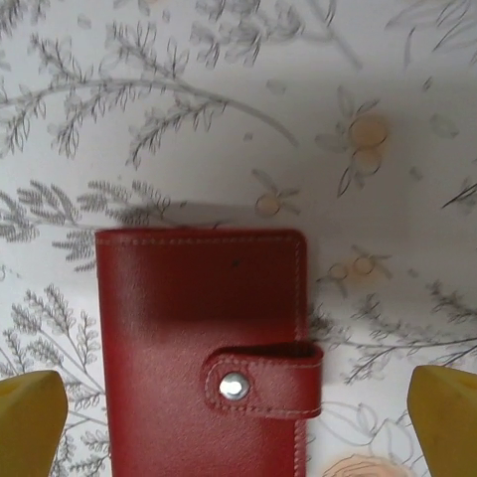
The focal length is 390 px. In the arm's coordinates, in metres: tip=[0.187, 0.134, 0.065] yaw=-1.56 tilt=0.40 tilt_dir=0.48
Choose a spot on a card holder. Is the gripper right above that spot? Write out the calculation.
Card holder: at (200, 328)
Where the gripper would land: (257, 332)
Gap right in the image ≈ -0.020 m
Gap up in the image ≈ 0.001 m
Image right, in the arm's axes = (cos(yaw), sin(yaw)) = (cos(-1.56), sin(-1.56)) = (0.011, -1.000)
Image up, in the arm's axes = (-sin(yaw), cos(yaw)) = (1.000, 0.011)
Move = gap right × image right + gap up × image up = -0.020 × (0.011, -1.000) + 0.001 × (1.000, 0.011) = (0.001, 0.020) m
Goal = tip + move = (0.187, 0.134) + (0.001, 0.020) = (0.188, 0.154) m
Length of the move = √(0.001² + 0.020²) = 0.02002 m
Lined up (within 0.02 m)? 0.02002 ≥ 0.02, so no
